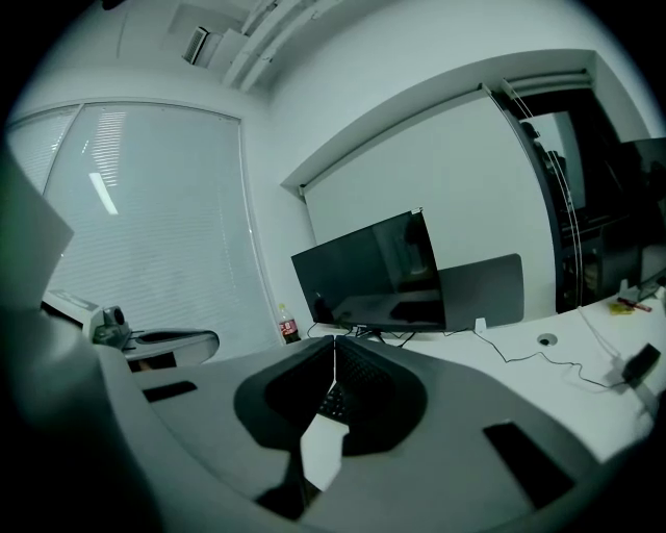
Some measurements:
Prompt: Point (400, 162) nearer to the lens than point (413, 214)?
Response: no

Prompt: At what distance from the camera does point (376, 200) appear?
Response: Its depth is about 0.814 m.

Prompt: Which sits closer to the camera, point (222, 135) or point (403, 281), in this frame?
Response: Point (403, 281).

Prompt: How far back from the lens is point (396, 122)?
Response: That's 0.654 m.

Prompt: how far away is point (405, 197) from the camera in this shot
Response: The camera is 0.715 m from point (405, 197).

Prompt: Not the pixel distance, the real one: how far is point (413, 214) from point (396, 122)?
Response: That's roughly 0.692 m.

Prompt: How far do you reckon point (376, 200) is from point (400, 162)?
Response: The distance is about 0.234 m.

